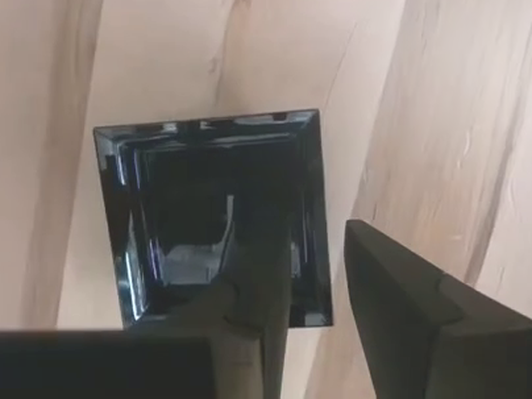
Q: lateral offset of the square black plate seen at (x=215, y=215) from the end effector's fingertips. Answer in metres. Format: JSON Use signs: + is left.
{"left_m": 0.029}
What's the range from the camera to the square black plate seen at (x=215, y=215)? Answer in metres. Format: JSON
{"answer_m": 0.122}
